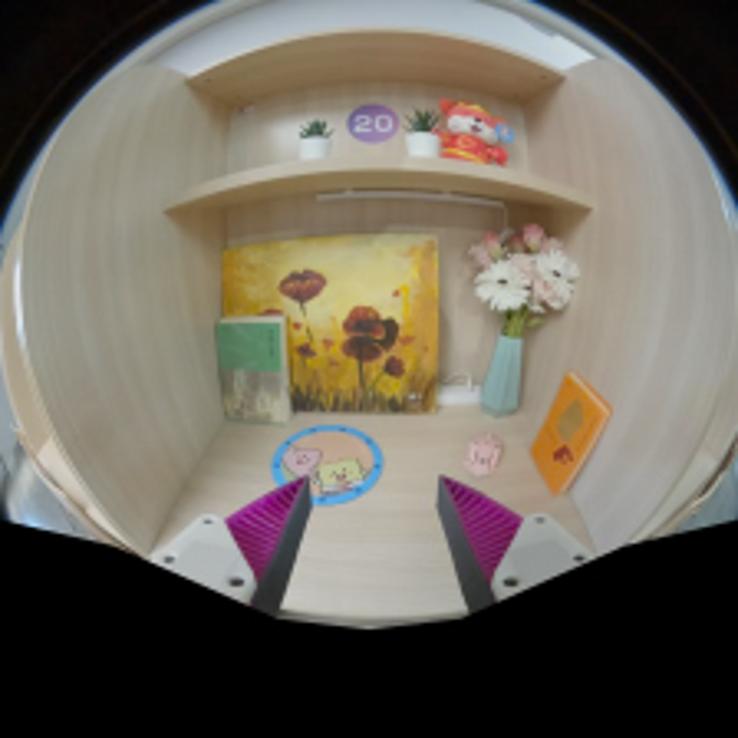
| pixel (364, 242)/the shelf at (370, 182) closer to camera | The shelf at (370, 182) |
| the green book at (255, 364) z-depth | 605mm |
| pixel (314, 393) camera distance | 661mm |
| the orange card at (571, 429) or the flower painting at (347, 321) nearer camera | The orange card |
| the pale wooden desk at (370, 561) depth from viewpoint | 346mm |
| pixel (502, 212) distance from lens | 548mm |
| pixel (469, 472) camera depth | 496mm |
